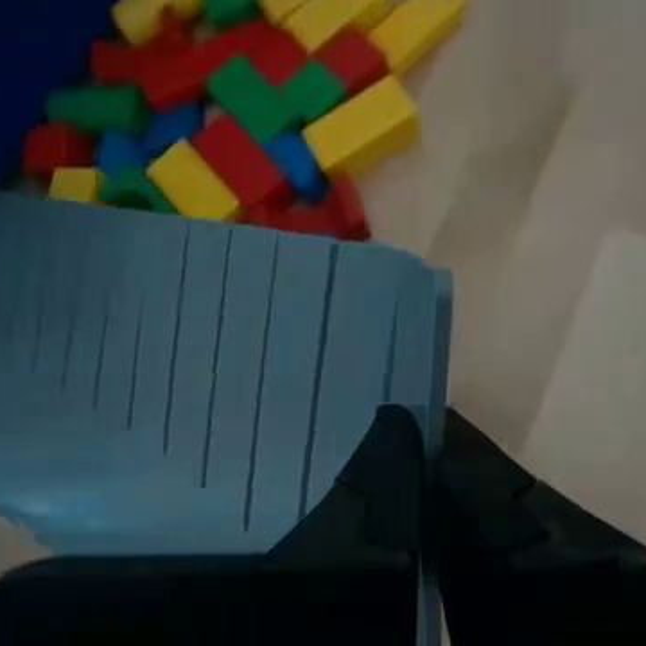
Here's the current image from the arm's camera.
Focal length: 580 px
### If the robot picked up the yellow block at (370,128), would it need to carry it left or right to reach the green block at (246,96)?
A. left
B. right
A

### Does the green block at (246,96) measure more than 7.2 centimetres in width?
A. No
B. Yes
A

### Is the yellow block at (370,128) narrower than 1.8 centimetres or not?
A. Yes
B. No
B

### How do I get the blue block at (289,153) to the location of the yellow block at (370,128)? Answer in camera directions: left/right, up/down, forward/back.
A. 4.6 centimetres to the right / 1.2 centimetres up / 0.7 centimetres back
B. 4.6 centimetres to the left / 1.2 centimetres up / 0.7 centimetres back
A

